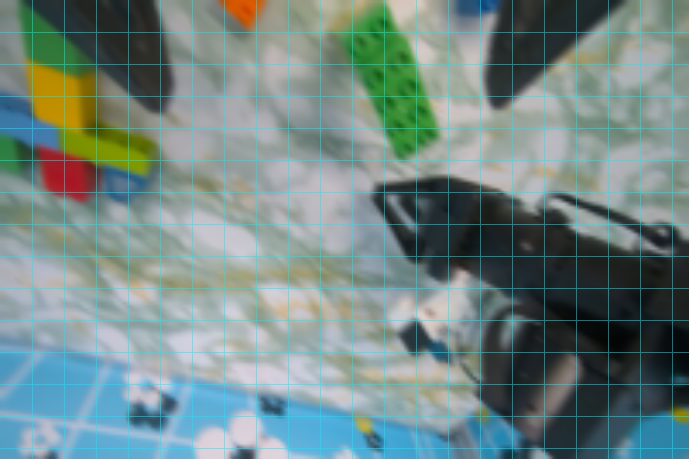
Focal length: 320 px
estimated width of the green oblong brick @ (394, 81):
3.0 cm
